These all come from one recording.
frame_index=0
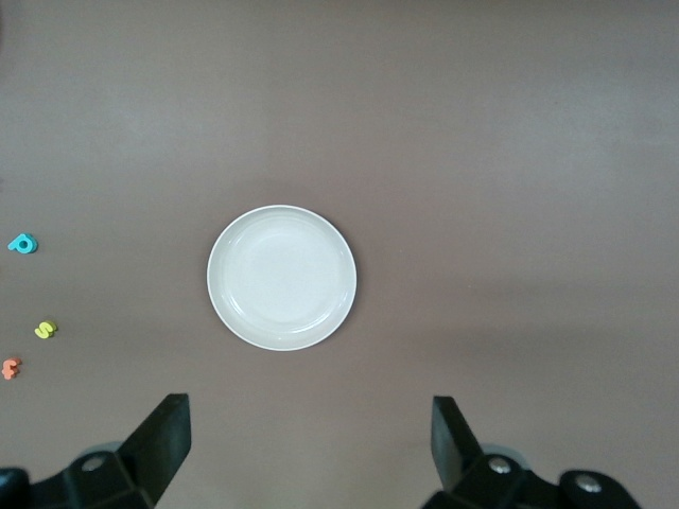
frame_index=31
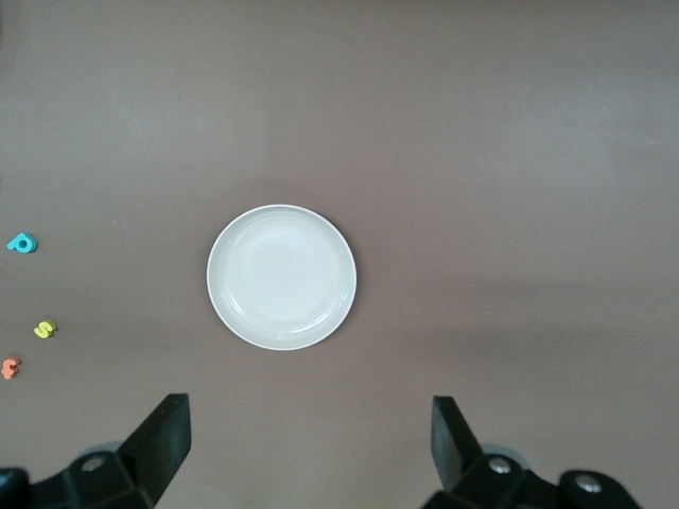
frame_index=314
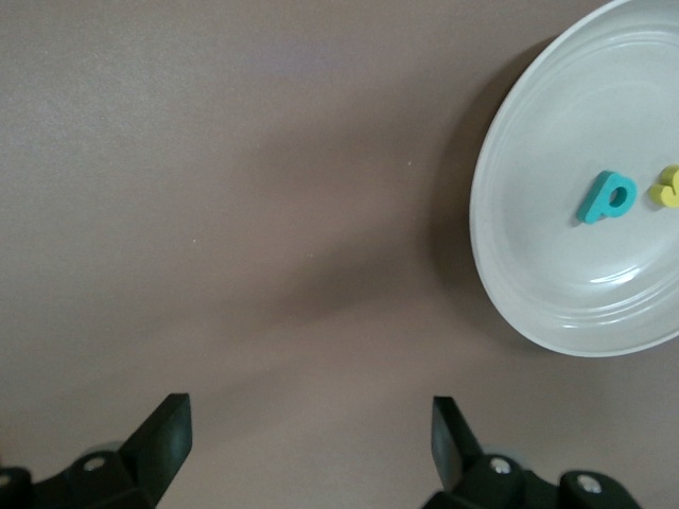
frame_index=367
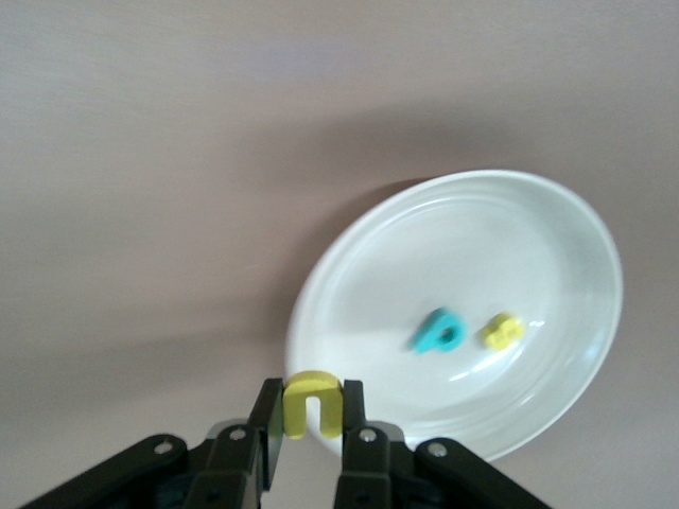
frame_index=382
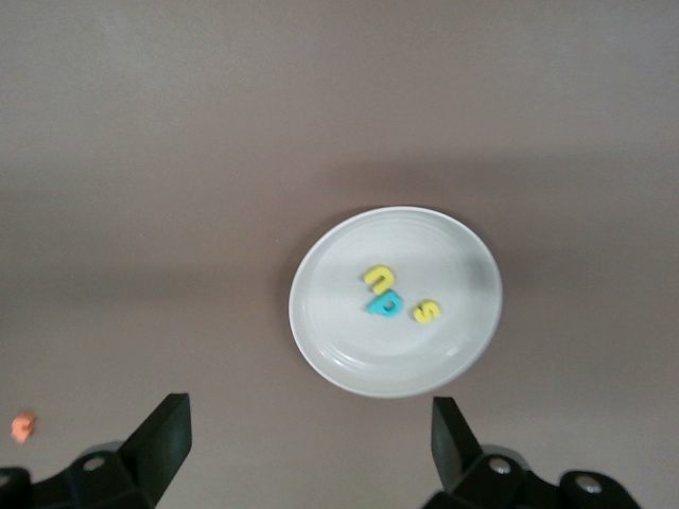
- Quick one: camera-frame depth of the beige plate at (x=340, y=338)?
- about 41.2 cm
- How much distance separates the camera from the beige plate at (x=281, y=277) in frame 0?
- about 56.1 cm
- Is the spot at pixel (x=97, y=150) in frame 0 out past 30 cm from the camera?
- yes
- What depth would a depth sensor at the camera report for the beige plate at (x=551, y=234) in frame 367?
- about 23.7 cm
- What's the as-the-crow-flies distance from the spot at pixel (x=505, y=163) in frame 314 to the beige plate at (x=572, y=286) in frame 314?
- about 9.4 cm
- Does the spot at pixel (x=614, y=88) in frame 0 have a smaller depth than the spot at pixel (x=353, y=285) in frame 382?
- no
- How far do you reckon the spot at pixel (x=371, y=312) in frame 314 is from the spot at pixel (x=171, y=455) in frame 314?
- about 14.2 cm
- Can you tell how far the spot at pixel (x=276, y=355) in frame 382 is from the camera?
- about 42.4 cm
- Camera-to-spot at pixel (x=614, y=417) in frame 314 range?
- about 29.9 cm
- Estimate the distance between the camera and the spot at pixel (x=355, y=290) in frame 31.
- about 56.7 cm
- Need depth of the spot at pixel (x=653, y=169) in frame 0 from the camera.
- about 53.8 cm
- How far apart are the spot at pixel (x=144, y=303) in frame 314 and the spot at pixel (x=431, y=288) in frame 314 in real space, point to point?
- about 16.8 cm
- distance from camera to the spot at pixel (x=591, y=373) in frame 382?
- about 44.1 cm
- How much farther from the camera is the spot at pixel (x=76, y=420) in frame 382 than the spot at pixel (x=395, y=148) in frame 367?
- 22.9 cm
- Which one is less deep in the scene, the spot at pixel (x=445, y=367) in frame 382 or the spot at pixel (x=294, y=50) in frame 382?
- the spot at pixel (x=294, y=50) in frame 382
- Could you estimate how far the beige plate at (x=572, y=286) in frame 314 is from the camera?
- about 25.4 cm
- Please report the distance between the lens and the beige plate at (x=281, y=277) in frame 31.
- about 56.1 cm
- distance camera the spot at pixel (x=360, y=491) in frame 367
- about 8.9 cm
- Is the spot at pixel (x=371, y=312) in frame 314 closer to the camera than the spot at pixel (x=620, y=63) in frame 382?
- yes
